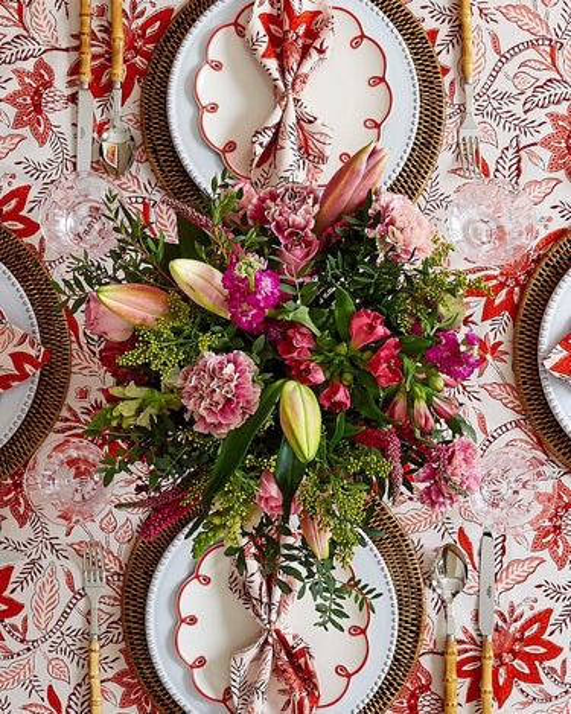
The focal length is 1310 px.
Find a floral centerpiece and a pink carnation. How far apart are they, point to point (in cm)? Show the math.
Floral centerpiece: at (283, 369), depth ≈ 115.3 cm
Pink carnation: at (220, 392), depth ≈ 107.6 cm
Difference in the image plane ≈ 5.6 cm
Depth difference = 115.3 − 107.6 = 7.7 cm
Straight-line distance = √(difference in the image plane² + depth difference²) = √(5.6² + 7.7²) = 9.5 cm
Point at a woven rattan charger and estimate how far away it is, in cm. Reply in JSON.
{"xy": [390, 556], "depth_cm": 145.3}
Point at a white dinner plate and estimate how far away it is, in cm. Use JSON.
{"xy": [180, 672], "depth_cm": 145.5}
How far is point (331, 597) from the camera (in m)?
1.186
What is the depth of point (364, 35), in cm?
146.9
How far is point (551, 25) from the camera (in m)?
1.501
